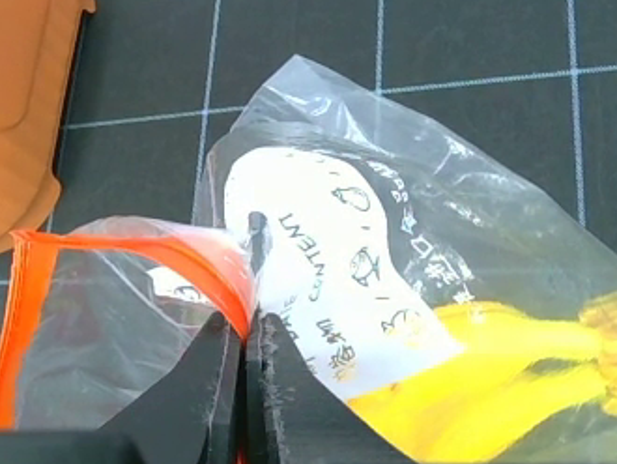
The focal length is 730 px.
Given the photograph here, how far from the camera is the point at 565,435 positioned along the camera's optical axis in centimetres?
32.0

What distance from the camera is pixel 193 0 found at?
19.12 inches

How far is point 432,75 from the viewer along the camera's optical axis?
0.417 meters

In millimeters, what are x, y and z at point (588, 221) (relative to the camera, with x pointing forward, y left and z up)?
(367, -136, 5)

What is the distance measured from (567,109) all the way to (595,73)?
0.077 feet

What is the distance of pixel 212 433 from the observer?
85mm

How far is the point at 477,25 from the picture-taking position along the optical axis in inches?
16.48

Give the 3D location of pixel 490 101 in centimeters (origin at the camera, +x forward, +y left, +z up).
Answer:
(40.2, -9.7, 6.9)

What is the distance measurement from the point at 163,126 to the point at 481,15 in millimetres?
200

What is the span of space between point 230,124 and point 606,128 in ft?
0.684

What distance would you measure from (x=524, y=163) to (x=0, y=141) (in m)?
0.282

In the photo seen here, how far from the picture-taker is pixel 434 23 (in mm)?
427

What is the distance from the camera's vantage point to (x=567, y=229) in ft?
1.181

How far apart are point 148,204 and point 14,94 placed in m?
0.100

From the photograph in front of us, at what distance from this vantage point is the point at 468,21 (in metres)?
0.421

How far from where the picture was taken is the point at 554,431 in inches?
12.61

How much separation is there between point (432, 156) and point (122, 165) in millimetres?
198

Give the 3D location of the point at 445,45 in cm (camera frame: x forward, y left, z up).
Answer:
(42.1, -7.7, 10.5)
